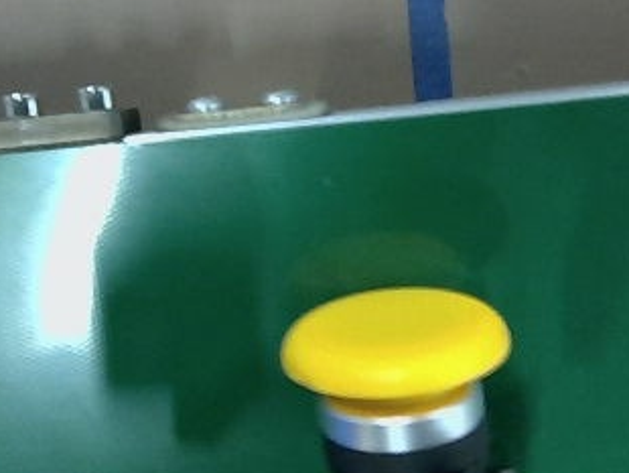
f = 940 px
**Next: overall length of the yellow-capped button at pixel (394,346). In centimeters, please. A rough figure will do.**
Taking its longest dimension, the yellow-capped button at pixel (394,346) measures about 4 cm.

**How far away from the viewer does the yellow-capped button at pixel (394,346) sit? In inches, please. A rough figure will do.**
From the viewpoint of this photo, the yellow-capped button at pixel (394,346) is 7 in away.

